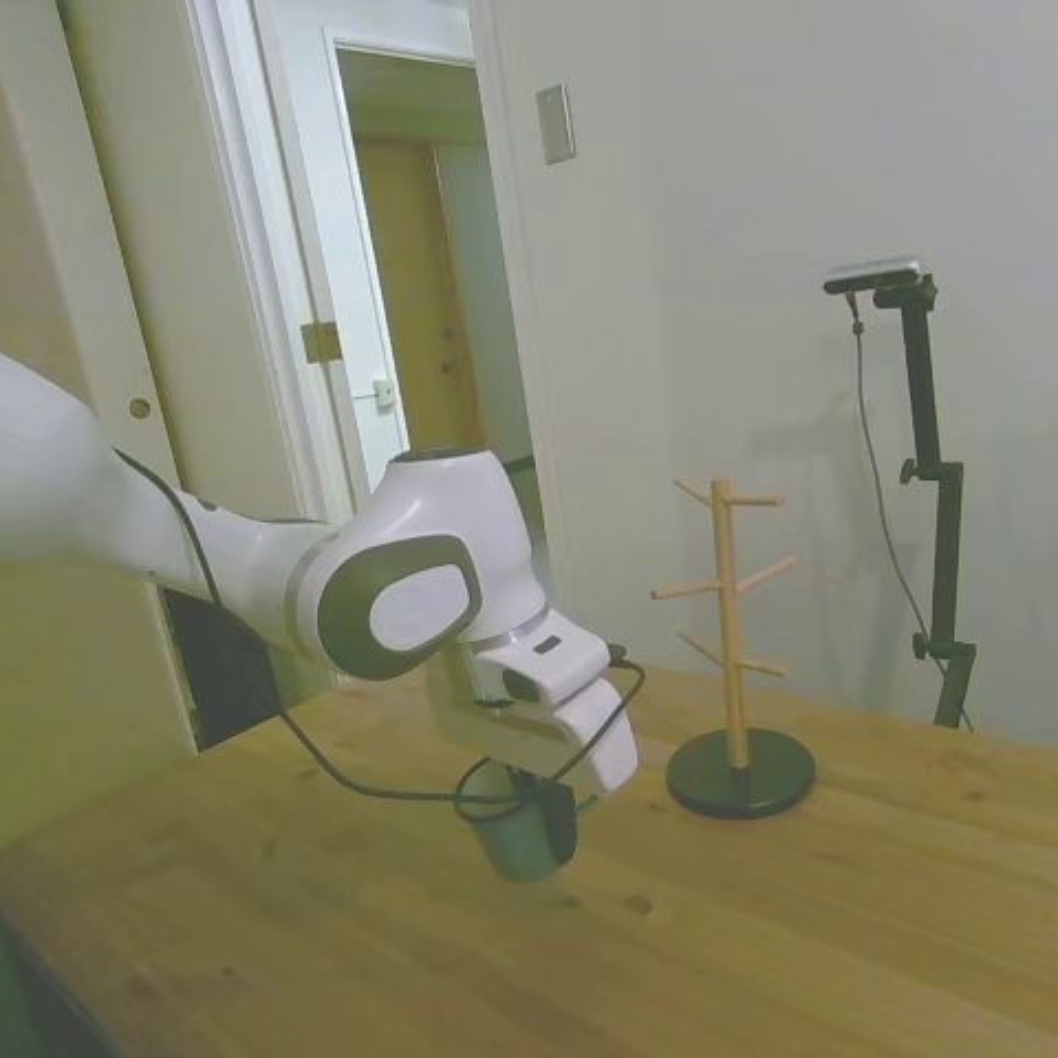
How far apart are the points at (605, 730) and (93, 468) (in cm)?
34.3
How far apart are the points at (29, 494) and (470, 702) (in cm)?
35.7
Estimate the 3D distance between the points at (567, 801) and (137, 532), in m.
0.364
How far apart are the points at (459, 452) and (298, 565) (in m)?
0.125
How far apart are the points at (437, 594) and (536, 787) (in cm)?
21.2
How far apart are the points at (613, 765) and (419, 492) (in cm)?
22.6
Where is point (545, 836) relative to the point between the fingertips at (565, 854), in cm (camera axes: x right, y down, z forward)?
-1.5, -1.8, -1.1
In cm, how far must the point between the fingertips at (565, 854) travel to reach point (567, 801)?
5.6
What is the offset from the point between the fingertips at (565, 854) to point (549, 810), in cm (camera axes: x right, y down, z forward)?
-1.1, -4.6, -3.2
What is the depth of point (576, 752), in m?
0.598
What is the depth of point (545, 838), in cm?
68.9
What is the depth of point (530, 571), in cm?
61.2
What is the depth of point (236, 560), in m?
0.583
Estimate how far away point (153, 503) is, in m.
0.535
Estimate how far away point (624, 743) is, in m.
0.597
